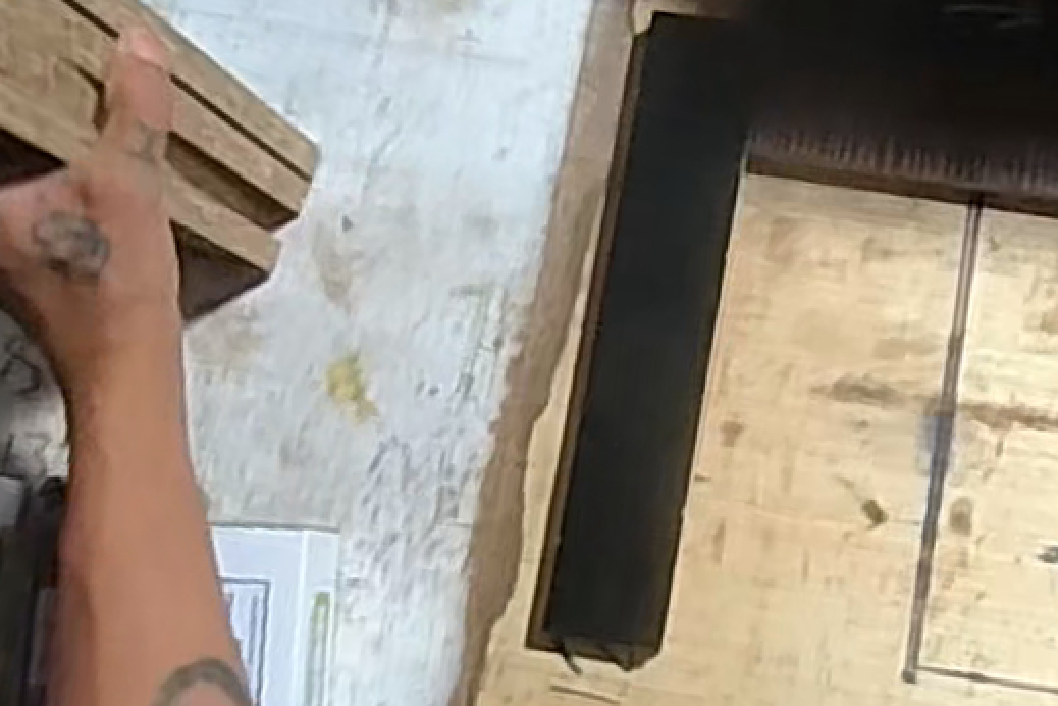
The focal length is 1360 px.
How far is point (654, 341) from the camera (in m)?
0.621
